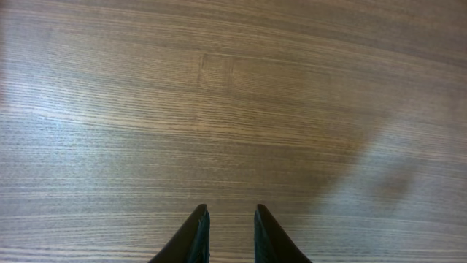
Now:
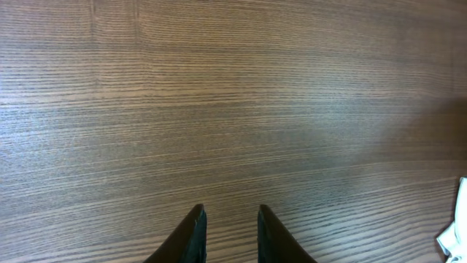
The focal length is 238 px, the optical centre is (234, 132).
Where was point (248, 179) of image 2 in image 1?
[302, 215]
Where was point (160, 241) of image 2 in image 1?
[223, 257]
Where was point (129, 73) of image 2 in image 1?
[219, 113]
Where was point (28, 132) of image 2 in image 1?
[142, 149]
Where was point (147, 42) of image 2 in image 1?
[236, 91]
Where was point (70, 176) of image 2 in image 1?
[164, 187]
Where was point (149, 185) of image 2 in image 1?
[221, 205]
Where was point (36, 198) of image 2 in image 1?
[138, 201]
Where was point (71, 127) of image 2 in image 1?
[172, 149]
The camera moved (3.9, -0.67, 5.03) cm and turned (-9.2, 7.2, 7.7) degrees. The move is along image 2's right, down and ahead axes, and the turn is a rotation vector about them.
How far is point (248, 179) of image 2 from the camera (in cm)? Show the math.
Match in image 1: (302, 215)
Lens distortion: small
Without the rotation = (302, 215) rotated by (9.2, -7.2, -7.7) degrees = (276, 165)
Shift in x = 276 - 248 = 28 px
Pixels from centre = 276 - 234 = 42 px
Depth = (focal length × move right - pixels from centre × move ahead) / shift = (238 × 3.9 - 42 × 5.03) / 28 = (928.2 - 211.26) / 28 = 716.94 / 28 = 25.6 cm
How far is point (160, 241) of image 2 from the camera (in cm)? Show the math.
Match in image 1: (223, 257)
Lens distortion: small
Without the rotation = (223, 257) rotated by (9.2, -7.2, -7.7) degrees = (208, 215)
Shift in x = 208 - 160 = 48 px
Pixels from centre = 208 - 234 = -26 px
Depth = (focal length × move right - pixels from centre × move ahead) / shift = (238 × 3.9 - (-26) × 5.03) / 48 = (928.2 - (-130.78)) / 48 = 1058.98 / 48 = 22.1 cm
